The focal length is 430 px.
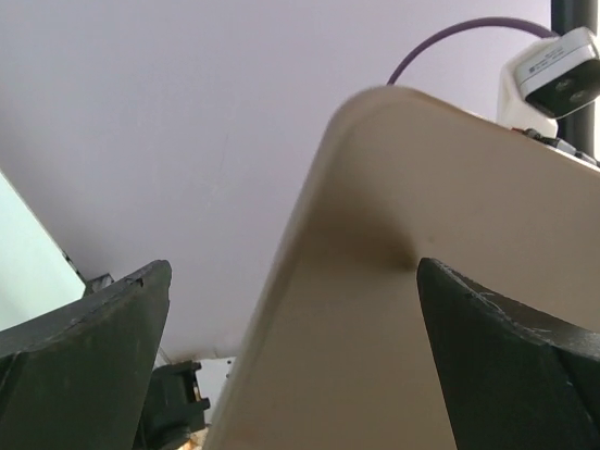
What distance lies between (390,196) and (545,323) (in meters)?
0.068

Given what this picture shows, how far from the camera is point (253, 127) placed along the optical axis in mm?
704

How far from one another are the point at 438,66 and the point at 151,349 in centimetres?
73.2

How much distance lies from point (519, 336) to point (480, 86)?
0.788 metres

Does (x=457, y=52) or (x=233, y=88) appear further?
(x=457, y=52)

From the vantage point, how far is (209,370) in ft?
1.698

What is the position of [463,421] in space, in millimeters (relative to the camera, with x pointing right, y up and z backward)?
(42, -51, -110)

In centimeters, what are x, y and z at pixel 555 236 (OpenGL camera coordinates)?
(10.1, -0.4, -16.7)

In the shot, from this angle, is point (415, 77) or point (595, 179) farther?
point (415, 77)

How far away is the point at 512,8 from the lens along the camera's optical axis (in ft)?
2.343

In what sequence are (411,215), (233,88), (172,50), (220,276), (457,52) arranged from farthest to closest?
1. (220,276)
2. (457,52)
3. (233,88)
4. (172,50)
5. (411,215)

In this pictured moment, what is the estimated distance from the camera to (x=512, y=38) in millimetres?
737

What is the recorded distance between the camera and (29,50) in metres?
0.582

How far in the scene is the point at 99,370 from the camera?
0.317 feet

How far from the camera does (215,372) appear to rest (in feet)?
1.697

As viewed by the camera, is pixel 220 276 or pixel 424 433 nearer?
pixel 424 433

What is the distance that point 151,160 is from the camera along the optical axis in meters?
0.690

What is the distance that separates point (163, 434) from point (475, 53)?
74.8 centimetres

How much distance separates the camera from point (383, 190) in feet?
0.476

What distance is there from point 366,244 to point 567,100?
0.191 metres

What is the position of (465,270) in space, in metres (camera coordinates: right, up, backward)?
(0.063, -0.017, -0.161)

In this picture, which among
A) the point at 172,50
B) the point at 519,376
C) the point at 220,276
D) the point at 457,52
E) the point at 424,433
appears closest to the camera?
the point at 519,376

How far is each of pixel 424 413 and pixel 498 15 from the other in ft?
2.464
